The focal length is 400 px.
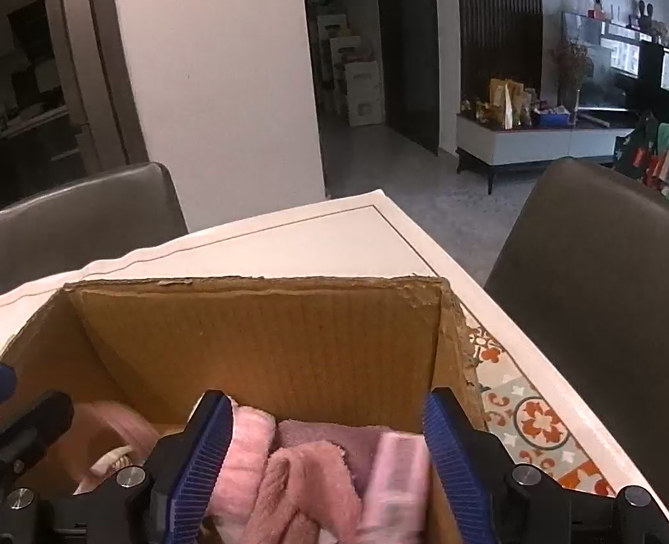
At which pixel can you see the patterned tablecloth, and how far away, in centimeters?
[538,416], 27.5 centimeters

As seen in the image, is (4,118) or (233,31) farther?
(4,118)

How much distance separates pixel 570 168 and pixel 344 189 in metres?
2.027

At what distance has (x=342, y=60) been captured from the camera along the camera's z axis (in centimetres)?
323.8

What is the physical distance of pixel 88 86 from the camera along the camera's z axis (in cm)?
113.6

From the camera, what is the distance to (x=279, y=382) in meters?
0.234

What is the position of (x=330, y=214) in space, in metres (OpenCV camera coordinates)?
(-0.006, -0.081, 0.569)

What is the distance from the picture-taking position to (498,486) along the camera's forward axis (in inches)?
2.80

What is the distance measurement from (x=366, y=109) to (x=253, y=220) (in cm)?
309.5

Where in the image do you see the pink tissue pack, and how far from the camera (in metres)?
(390, 495), 0.177 metres

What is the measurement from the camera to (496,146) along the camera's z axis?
199.8 centimetres

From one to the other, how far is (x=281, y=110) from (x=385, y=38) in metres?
2.226

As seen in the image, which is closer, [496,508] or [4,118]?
[496,508]

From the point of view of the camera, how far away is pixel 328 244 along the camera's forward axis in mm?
505

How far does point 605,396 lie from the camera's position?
1.028 feet

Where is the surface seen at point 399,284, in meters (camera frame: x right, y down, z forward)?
(0.031, 0.006, 0.188)

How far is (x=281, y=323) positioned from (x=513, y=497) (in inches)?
6.05

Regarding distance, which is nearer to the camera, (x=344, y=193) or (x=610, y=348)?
(x=610, y=348)

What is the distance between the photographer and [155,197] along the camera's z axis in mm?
544
